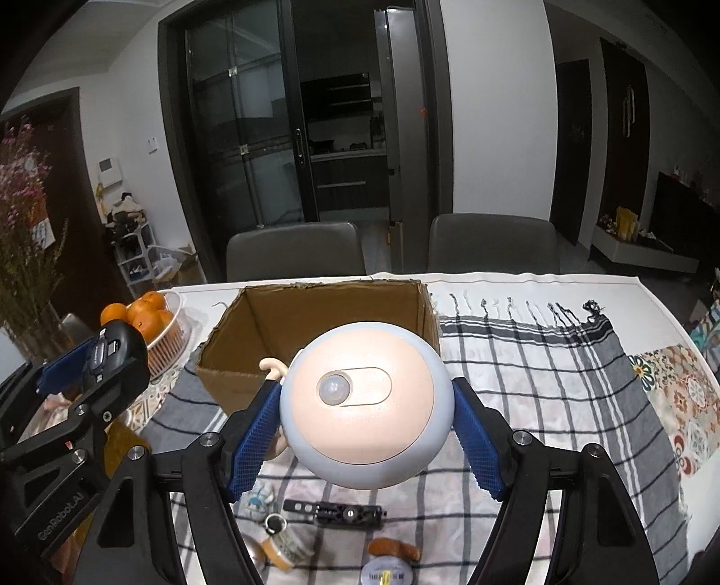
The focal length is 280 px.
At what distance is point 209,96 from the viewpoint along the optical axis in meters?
1.036

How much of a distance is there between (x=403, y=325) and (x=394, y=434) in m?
0.271

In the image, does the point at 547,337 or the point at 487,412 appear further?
the point at 547,337

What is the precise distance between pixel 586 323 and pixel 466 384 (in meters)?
0.518

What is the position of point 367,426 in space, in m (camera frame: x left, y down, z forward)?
(-0.001, 0.039, 0.088)

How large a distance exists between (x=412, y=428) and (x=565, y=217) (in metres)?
3.307

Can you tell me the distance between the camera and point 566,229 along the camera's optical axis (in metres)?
2.360

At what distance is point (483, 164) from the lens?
1.132 m

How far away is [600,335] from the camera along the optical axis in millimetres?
391

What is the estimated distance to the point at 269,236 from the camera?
25.68 inches

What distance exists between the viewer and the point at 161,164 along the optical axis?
1.172 metres

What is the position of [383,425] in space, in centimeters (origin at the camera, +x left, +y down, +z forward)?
(-0.7, 3.9, 8.7)

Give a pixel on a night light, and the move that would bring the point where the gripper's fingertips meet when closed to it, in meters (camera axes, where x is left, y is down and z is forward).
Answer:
[365, 405], offset (0.001, -0.004, -0.038)

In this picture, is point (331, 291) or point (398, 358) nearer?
point (398, 358)

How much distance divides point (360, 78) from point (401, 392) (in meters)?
3.513

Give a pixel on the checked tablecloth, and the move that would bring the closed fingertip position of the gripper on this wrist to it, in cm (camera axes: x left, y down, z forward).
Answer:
(518, 360), offset (-24.3, 4.4, 25.8)

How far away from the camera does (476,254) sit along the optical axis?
622 mm

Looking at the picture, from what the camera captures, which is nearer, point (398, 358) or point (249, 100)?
point (398, 358)

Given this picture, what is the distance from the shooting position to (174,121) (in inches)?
40.64
